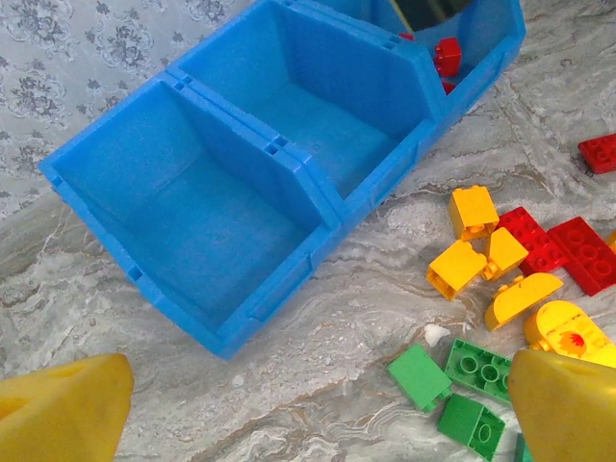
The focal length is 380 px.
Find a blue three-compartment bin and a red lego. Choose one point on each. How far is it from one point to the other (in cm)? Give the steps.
Blue three-compartment bin: at (221, 182), depth ≈ 43.9 cm
Red lego: at (546, 257), depth ≈ 32.5 cm
Gap in the image plane ≈ 31.9 cm
Depth gap = 43.9 − 32.5 = 11.4 cm
Straight-line distance = √(gap in the image plane² + depth gap²) = √(31.9² + 11.4²) = 33.9 cm
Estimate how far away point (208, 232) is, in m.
0.41
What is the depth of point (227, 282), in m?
0.38
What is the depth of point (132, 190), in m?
0.42
